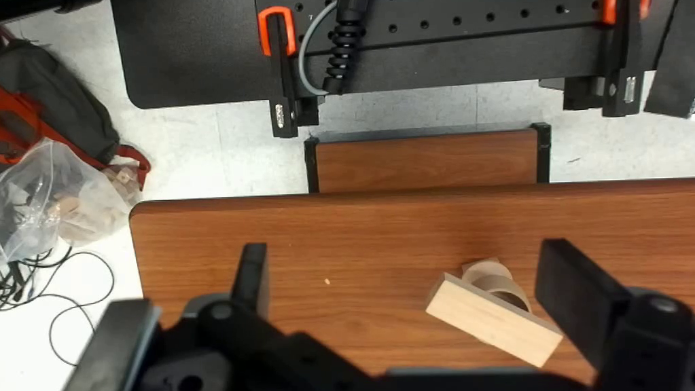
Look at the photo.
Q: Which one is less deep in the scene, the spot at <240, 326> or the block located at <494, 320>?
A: The spot at <240, 326>.
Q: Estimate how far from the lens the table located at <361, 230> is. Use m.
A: 0.444 m.
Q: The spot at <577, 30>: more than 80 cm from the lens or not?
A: Nope.
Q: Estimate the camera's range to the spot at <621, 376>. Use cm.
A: 8.9 cm.
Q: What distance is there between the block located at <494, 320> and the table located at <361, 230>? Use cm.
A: 13.9 cm.
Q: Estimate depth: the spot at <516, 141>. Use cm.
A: 109.7 cm.
